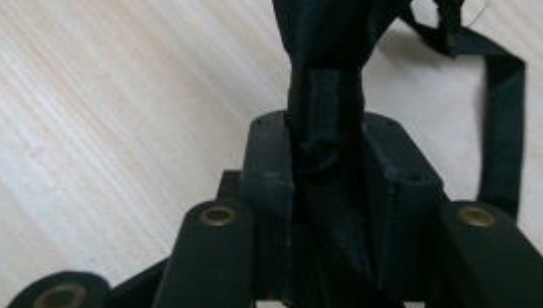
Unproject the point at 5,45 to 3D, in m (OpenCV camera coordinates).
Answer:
(-0.107, -0.044, 0.174)

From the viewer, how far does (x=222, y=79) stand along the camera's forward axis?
17.2cm

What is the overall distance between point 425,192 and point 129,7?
0.147m

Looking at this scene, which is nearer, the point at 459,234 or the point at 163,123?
the point at 459,234

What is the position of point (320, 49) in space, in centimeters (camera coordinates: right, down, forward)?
(1.0, -2.2, 8.9)

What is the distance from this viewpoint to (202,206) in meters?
0.077

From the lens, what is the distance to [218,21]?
0.174m

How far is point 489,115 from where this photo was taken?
0.563 ft

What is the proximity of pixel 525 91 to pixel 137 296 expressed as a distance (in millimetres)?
168

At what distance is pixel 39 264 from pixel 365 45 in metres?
0.145

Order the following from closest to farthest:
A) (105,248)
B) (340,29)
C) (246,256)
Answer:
(246,256) < (340,29) < (105,248)

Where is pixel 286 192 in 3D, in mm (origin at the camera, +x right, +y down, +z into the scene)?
(3, 7, 78)

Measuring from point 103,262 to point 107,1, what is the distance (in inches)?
4.05

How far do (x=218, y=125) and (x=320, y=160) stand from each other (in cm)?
8.5

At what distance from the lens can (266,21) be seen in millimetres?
174

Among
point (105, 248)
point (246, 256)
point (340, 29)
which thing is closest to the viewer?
point (246, 256)

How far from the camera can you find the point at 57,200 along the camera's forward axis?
169 millimetres

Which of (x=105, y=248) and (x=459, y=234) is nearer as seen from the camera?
(x=459, y=234)

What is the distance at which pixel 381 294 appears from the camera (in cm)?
8.4

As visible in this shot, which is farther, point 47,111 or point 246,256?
point 47,111

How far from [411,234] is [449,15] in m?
0.120

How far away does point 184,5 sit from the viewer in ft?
0.575

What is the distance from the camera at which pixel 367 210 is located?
3.52 inches
